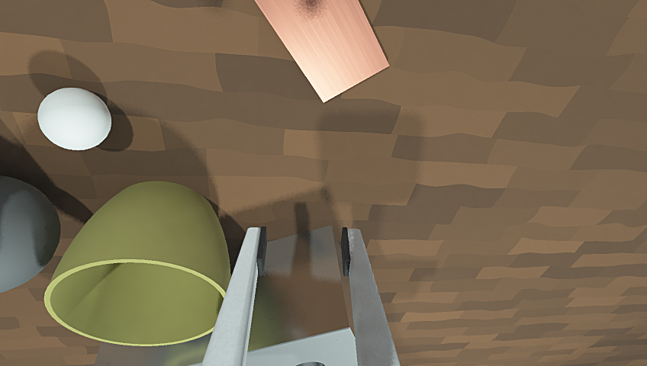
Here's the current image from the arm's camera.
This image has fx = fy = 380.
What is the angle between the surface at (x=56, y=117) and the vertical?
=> 52°.
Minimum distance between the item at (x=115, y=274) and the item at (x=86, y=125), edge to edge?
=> 3.1 centimetres.
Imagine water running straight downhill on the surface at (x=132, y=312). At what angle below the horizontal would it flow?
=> 84°.
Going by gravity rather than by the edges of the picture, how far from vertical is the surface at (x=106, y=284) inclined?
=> 10°.
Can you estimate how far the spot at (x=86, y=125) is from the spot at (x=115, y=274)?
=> 10.5 centimetres.
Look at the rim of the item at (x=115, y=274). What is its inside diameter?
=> 7.8 centimetres.
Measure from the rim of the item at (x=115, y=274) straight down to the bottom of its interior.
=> 5.6 centimetres.
